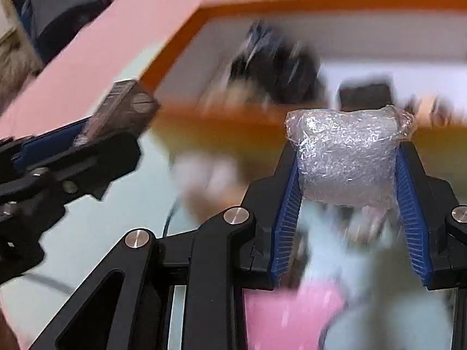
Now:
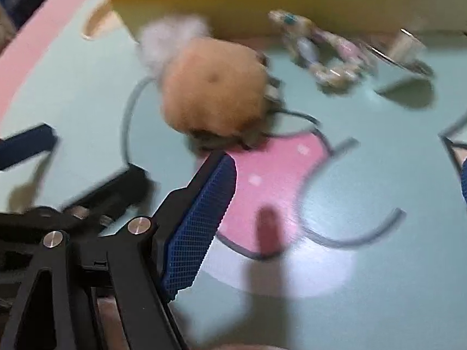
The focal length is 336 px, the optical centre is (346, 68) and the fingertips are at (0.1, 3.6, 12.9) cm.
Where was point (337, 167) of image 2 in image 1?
[353, 317]
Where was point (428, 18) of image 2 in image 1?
[447, 177]
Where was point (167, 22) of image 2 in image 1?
[201, 157]
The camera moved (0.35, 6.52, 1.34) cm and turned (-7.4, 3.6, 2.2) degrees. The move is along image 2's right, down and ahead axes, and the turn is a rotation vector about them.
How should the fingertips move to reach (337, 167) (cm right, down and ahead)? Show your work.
Same point in image 1: (353, 317)
Lens distortion: too large to triangulate
Depth ≈ 13.9 cm
Right of the camera ≈ -0.4 cm
Down from the camera ≈ 4.3 cm
Offset = (right, down, depth) - fingertips = (-0.4, 4.3, 13.9) - (0.1, 3.6, 12.9) = (-0.5, 0.7, 1.0) cm
Between the fingers? maybe
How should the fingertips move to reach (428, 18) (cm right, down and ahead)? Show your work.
Same point in image 1: (447, 177)
Lens distortion: too large to triangulate
Depth ≈ 17.8 cm
Right of the camera ≈ 4.5 cm
Down from the camera ≈ -2.7 cm
Offset = (right, down, depth) - fingertips = (4.5, -2.7, 17.8) - (0.1, 3.6, 12.9) = (4.4, -6.3, 4.9) cm
Between the fingers? no
